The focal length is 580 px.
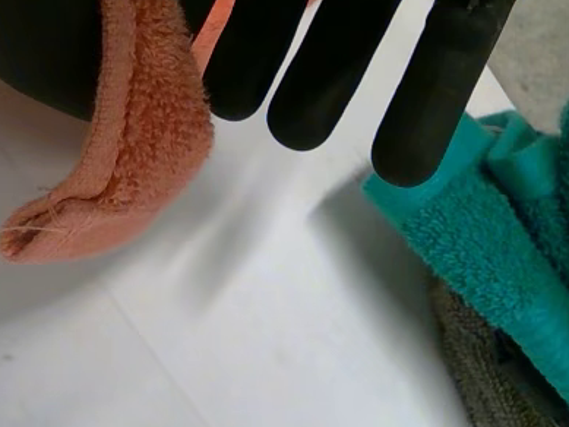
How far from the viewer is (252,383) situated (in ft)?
0.59

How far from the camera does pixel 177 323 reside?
16.8 centimetres

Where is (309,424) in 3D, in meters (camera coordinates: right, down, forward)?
(0.007, 0.068, 0.192)

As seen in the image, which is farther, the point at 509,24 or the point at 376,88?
the point at 509,24

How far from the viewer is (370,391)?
0.22 metres

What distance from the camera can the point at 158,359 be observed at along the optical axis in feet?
0.52

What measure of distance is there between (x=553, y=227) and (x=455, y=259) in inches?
1.49

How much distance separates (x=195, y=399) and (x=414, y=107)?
0.328 ft

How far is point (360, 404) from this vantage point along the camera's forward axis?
0.699 feet

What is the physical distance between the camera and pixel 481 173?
8.56 inches

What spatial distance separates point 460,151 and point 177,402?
0.443ft

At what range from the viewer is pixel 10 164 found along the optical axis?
0.468 ft

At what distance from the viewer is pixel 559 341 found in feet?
0.64

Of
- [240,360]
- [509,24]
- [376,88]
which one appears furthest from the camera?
[509,24]

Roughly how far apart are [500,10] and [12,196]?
0.397 feet

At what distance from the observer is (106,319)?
15.1 centimetres

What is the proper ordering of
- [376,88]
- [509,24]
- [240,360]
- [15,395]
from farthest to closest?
[509,24] → [376,88] → [240,360] → [15,395]

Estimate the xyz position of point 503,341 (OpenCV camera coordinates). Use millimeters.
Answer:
(79, 46, 221)

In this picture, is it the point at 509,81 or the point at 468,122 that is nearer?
the point at 468,122

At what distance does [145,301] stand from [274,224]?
0.07 m

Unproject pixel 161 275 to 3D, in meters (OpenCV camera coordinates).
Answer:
(-0.036, 0.018, 0.169)

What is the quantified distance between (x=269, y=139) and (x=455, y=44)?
0.12 metres

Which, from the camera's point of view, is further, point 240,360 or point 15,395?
point 240,360
